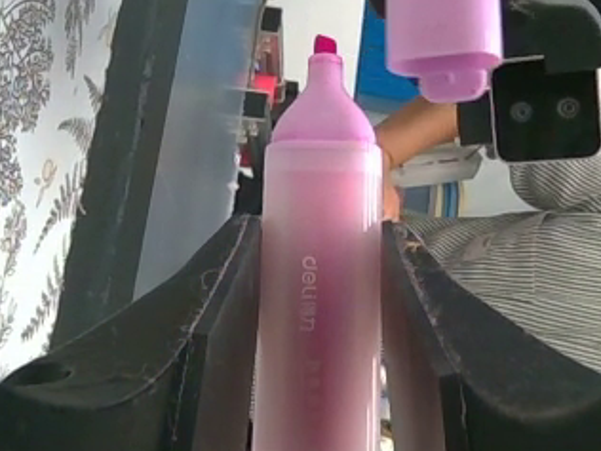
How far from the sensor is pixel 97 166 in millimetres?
311

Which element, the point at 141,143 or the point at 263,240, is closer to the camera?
the point at 263,240

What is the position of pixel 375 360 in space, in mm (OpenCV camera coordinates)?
(14, 25, 144)

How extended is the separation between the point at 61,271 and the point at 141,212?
11.9 cm

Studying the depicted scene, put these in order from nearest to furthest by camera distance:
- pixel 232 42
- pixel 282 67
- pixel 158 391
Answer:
pixel 158 391 < pixel 232 42 < pixel 282 67

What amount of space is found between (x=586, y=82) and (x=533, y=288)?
2.542 ft

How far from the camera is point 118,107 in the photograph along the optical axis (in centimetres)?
33.0

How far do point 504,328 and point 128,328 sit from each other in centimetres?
4.5

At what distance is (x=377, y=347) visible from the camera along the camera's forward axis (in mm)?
145

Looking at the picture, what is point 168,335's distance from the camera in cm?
8.9

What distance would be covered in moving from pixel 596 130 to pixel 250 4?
20.65 inches

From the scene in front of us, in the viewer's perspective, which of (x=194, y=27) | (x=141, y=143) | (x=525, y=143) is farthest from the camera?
(x=194, y=27)

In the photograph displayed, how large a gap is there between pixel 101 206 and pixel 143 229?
9.0 cm

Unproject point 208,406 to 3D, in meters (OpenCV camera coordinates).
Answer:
(-0.009, 0.019, 0.080)

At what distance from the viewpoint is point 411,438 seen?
0.09 metres

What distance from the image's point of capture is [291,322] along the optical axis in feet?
0.46

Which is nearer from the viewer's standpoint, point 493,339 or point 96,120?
point 493,339

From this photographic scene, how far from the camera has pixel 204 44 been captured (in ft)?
1.72

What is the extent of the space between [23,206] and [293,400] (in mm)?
138

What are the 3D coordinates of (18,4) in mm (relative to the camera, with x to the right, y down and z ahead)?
(-81, -63, 211)

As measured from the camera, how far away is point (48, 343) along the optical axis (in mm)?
285

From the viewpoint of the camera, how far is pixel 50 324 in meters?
0.28

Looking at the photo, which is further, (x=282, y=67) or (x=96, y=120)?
(x=282, y=67)
